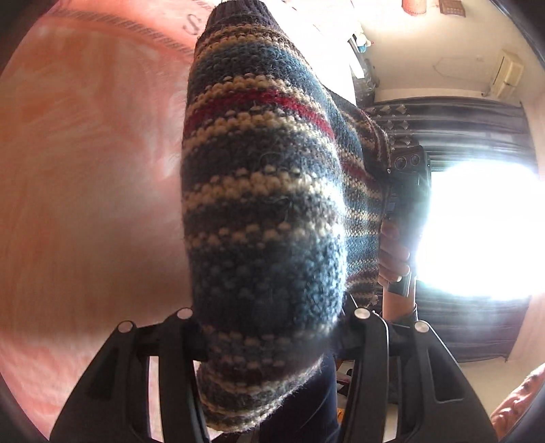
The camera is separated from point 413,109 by 185.9 centimetres.
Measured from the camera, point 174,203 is 14.4 centimetres away.
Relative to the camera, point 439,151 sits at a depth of 173.4 centimetres.
